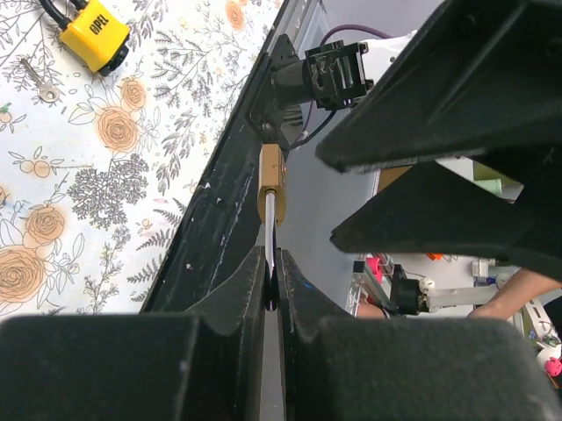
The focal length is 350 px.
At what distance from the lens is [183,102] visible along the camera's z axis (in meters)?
0.385

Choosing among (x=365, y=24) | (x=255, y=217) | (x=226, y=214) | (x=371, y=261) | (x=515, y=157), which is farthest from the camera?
(x=371, y=261)

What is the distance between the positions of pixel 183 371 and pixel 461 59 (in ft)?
0.455

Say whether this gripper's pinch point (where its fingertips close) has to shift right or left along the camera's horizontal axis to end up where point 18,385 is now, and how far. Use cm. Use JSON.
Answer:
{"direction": "left", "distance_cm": 2.1}

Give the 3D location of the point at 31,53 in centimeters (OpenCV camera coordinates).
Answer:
(-18.3, -12.1, 25.7)

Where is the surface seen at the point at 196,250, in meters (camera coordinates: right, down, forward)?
(-0.090, 0.042, 0.398)

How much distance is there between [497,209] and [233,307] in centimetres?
14.8

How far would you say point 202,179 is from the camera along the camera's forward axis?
1.338 ft

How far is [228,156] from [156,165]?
119mm

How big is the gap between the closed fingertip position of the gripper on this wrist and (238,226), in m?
0.311

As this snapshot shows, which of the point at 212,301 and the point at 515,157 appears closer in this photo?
the point at 212,301

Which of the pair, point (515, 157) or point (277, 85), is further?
point (277, 85)

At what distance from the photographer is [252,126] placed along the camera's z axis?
1.613 ft

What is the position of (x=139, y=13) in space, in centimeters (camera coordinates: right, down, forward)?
(-13.4, -19.8, 33.7)

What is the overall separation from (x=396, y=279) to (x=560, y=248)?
0.928 metres

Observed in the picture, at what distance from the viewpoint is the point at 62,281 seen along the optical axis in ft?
0.889

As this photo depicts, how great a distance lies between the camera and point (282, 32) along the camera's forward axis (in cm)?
57.2

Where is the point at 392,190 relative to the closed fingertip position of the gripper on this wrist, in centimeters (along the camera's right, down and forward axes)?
(6.5, -3.0, 3.5)

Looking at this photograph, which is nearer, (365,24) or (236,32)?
(236,32)

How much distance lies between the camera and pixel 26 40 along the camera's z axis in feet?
0.835

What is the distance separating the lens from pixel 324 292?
0.689 m

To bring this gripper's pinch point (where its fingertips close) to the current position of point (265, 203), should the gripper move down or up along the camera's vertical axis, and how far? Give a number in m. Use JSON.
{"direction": "up", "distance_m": 0.023}

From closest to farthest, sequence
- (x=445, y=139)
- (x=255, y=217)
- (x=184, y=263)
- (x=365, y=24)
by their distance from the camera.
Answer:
1. (x=445, y=139)
2. (x=184, y=263)
3. (x=255, y=217)
4. (x=365, y=24)

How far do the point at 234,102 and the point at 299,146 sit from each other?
0.169m

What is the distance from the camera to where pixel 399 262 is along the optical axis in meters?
2.223

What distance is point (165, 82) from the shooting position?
0.364 metres

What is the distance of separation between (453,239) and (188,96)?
1.071ft
